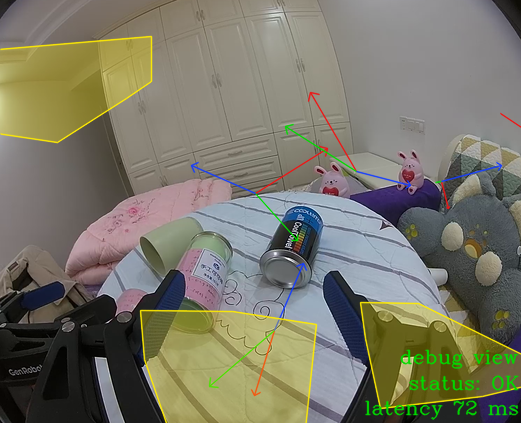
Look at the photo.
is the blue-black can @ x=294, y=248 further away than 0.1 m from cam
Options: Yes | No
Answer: Yes
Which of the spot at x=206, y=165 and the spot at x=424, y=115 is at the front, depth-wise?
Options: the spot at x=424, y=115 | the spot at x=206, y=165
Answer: the spot at x=424, y=115
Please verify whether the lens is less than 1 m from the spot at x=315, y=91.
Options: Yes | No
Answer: No
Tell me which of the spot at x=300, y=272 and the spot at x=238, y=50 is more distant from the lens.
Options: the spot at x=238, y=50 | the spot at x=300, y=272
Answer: the spot at x=238, y=50
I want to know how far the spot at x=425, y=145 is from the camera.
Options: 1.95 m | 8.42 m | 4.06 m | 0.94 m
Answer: 0.94 m
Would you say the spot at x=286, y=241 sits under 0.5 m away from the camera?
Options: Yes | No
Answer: Yes
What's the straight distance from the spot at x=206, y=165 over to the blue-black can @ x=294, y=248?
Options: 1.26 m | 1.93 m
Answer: 1.93 m
